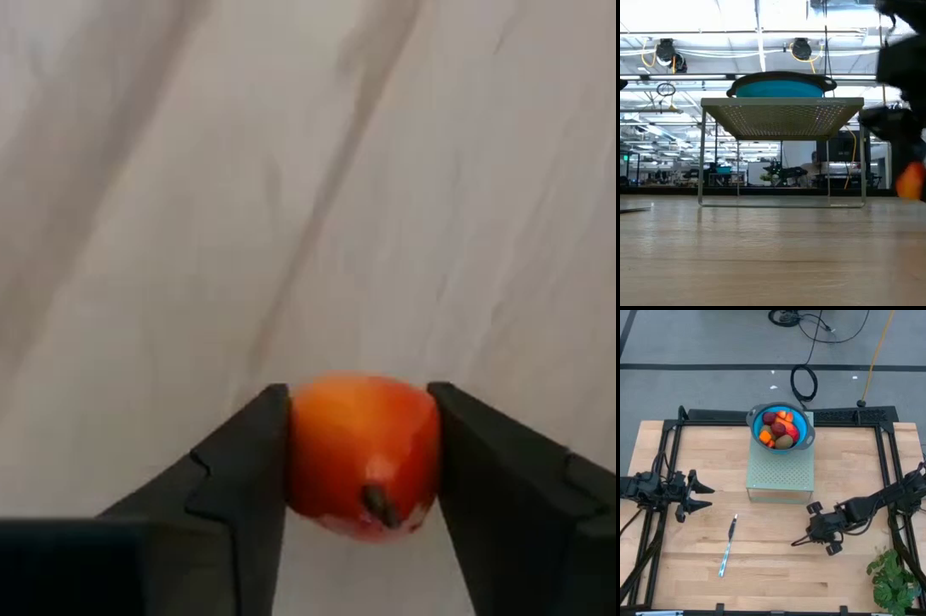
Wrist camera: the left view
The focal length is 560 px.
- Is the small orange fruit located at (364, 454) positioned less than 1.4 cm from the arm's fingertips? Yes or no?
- no
